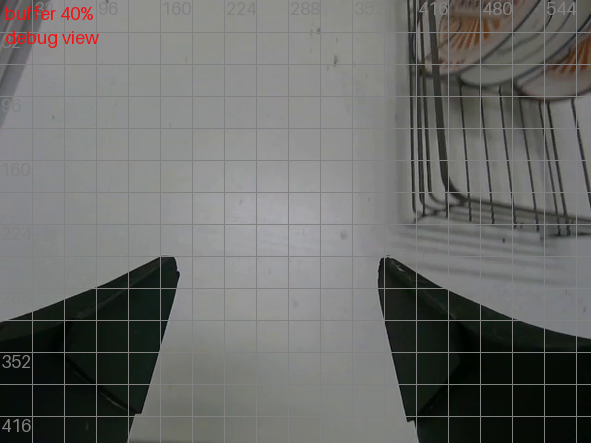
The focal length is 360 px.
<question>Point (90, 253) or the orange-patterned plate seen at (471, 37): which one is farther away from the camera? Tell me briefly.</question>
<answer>The orange-patterned plate seen at (471, 37) is farther.</answer>
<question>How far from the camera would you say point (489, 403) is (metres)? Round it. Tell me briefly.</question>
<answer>The depth is 0.07 m.</answer>
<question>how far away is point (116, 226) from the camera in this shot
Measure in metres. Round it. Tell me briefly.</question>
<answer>0.37 m.</answer>
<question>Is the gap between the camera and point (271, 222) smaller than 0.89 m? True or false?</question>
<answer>True</answer>
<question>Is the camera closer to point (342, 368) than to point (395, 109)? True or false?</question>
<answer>True</answer>
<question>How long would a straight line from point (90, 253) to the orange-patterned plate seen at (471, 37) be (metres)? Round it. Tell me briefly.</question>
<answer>I'd say 0.47 m.</answer>
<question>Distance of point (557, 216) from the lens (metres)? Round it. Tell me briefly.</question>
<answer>Approximately 0.42 m.</answer>
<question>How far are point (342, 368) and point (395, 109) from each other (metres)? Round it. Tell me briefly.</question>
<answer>Around 0.33 m.</answer>
